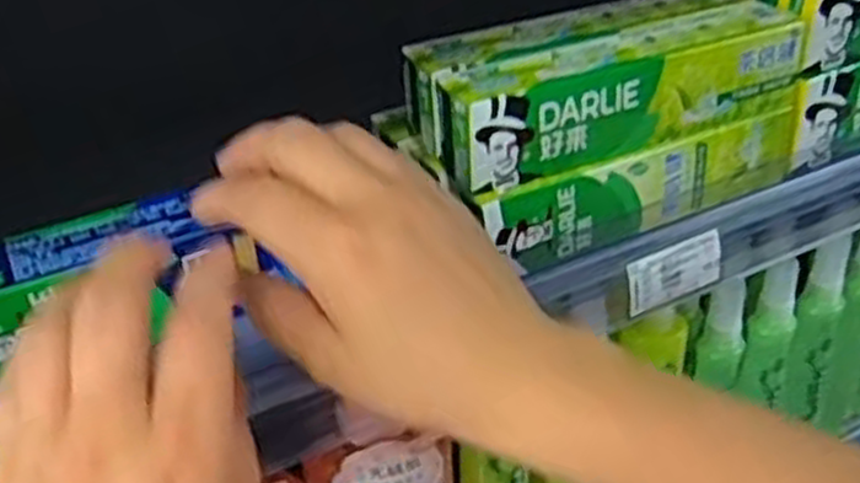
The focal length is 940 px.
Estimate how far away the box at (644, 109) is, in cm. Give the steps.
Opposite edges: (443, 138), (803, 38)
Physical span ~ 17.9 cm
Span in the image = sqrt((803 - 443)**2 + (138 - 38)**2) = 374 px
Distance = focal length * physical span / span in the image = 940 * 17.9 / 374 = 45.0 cm
